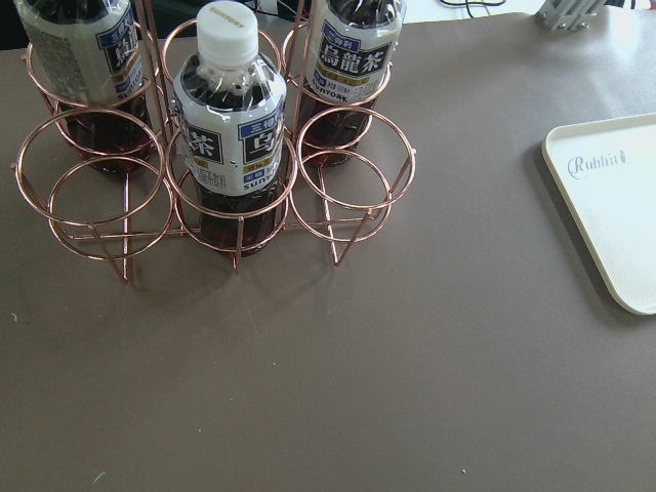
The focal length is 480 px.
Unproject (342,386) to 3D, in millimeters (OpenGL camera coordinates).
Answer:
(12, -115, -396)

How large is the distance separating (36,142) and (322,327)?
0.986 ft

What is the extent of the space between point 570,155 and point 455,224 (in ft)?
0.588

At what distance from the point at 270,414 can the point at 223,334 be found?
0.074 metres

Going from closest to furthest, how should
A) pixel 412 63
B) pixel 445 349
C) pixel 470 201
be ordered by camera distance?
pixel 445 349 → pixel 470 201 → pixel 412 63

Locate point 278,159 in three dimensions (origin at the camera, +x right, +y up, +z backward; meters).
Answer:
(-0.034, 0.060, -0.319)

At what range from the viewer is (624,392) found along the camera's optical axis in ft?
1.457

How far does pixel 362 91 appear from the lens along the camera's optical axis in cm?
35.9

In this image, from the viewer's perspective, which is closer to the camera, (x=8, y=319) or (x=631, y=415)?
(x=8, y=319)

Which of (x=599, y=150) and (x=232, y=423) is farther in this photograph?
(x=599, y=150)

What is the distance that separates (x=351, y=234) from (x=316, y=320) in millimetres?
91

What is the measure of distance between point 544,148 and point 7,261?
1.735 feet

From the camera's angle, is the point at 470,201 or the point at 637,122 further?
the point at 637,122

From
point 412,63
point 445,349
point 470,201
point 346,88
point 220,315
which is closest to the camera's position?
point 346,88

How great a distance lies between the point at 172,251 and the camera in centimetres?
40.9

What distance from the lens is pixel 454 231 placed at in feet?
1.555

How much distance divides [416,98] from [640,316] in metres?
0.323

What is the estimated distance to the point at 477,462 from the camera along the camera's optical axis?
1.292ft

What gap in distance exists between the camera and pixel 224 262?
1.360 feet

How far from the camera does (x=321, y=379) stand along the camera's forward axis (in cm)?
39.4

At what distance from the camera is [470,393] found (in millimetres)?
415

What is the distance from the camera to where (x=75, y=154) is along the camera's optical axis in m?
0.423

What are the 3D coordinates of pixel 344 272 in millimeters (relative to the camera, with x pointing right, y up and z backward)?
(15, -21, -434)
